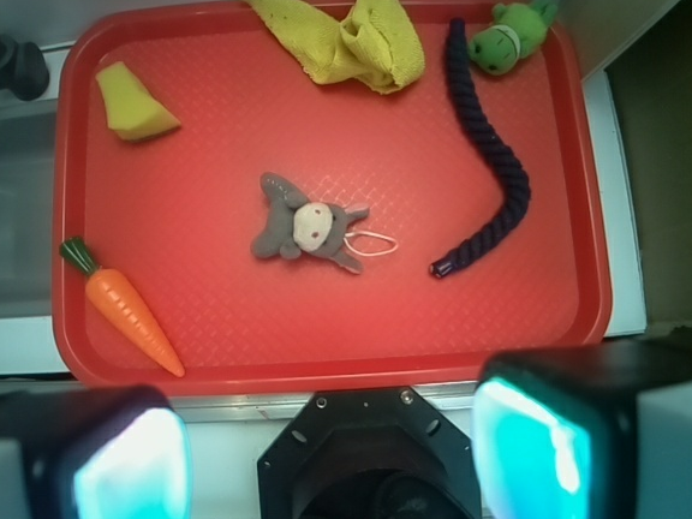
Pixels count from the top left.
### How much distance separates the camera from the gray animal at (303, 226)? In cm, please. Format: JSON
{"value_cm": 26}

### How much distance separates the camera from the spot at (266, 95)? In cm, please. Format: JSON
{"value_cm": 31}

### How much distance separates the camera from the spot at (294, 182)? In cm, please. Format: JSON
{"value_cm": 30}

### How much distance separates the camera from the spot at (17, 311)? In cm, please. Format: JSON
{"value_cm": 30}

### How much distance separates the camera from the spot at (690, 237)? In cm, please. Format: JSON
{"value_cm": 27}

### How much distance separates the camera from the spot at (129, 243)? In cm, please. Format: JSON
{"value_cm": 29}

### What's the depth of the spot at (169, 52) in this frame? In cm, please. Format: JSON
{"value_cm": 31}

